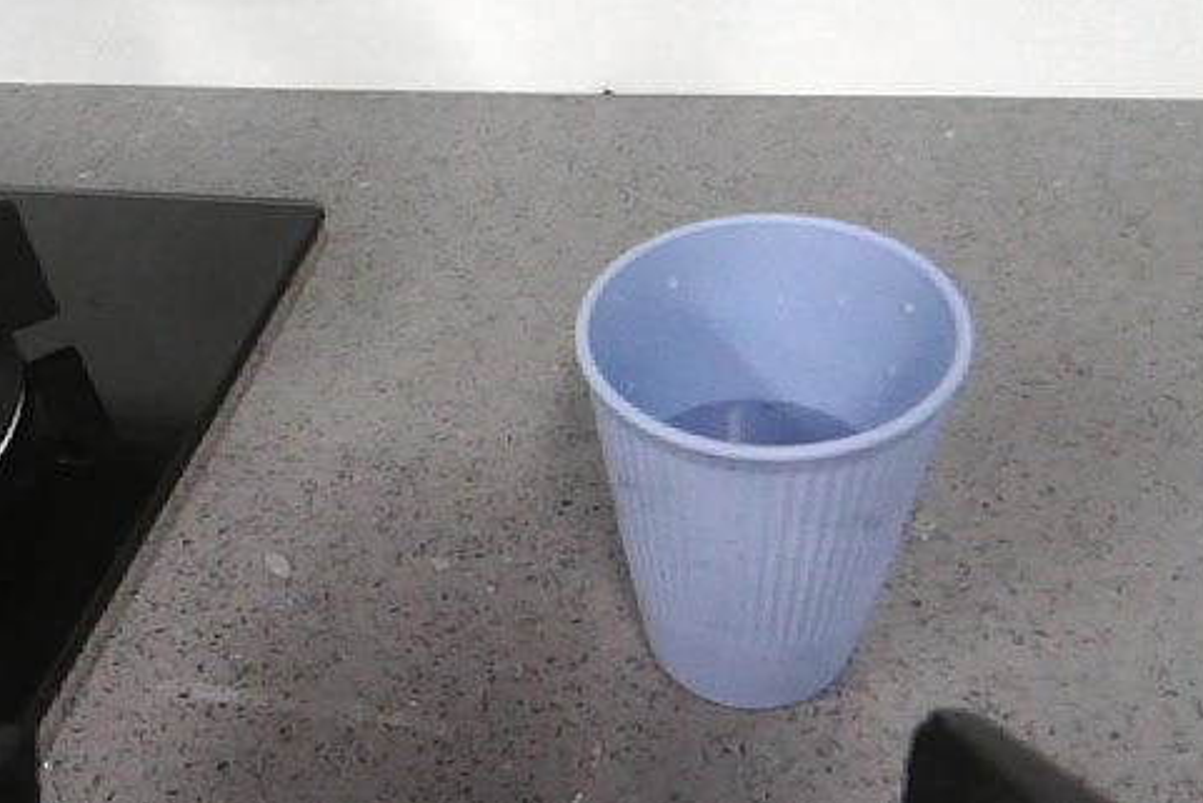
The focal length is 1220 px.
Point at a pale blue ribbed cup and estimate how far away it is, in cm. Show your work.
Location: (739, 338)
Endpoints: (652, 647), (821, 218)
Size in the image = √((821 − 652)² + (647 − 218)²) = 461 px
True size ≈ 11.4 cm
Distance = focal length × true size / size in the image = 1220 × 11.4 / 461 = 30.2 cm
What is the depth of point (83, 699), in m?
0.35
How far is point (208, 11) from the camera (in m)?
0.57
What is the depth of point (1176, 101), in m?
0.49
